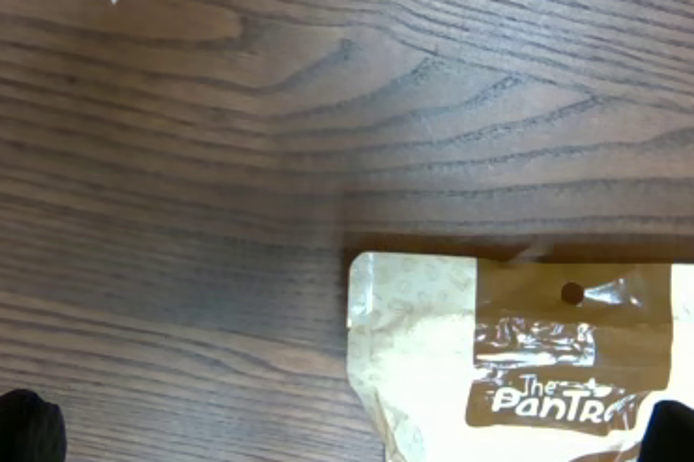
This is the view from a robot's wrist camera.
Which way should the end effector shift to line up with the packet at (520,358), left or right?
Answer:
right
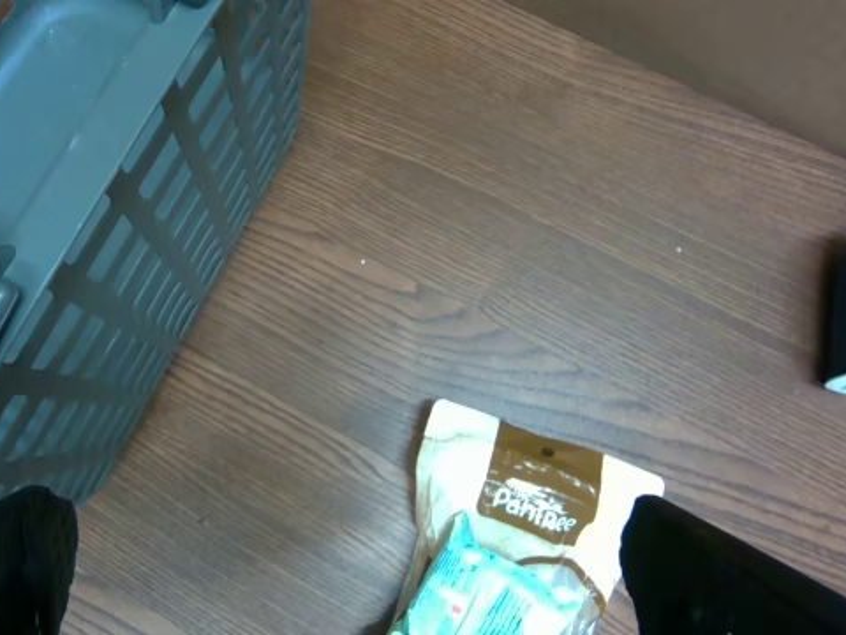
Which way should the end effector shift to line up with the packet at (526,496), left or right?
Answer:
right
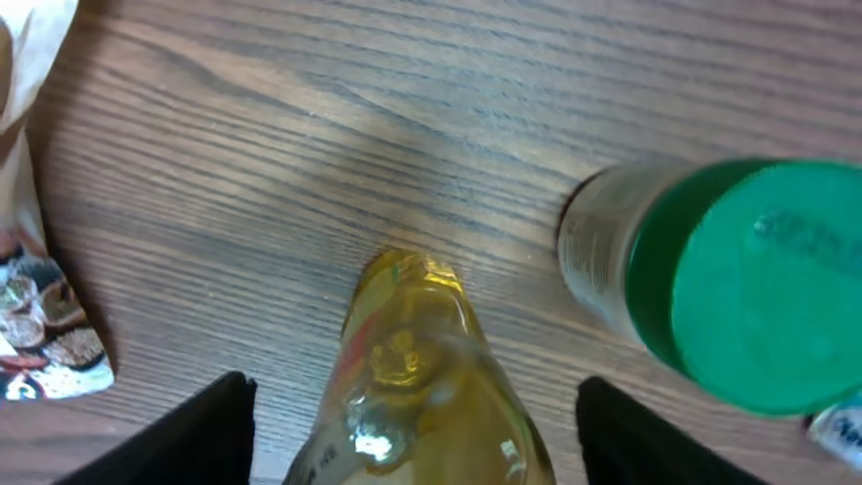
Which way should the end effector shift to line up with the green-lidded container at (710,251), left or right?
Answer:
right
